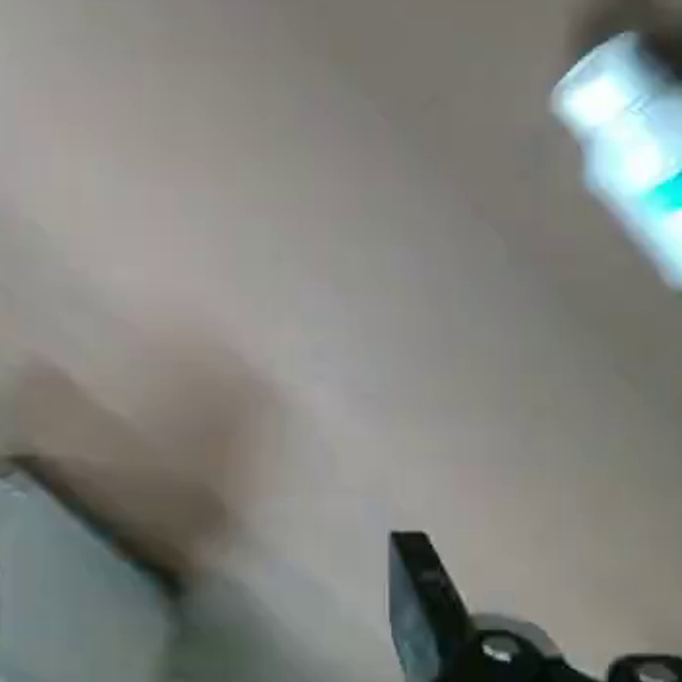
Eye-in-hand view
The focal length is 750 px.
<question>hmm, the disinfectant seen at (679,183)... left of my hand or right?</question>
<answer>right</answer>
<question>Please report the distance between the lens and the disinfectant seen at (679,183). Measure in mm. Number only.</question>
<answer>275</answer>
<question>To aim at the disinfectant seen at (679,183), must I shift up or down in what my camera sees?</question>
<answer>up</answer>
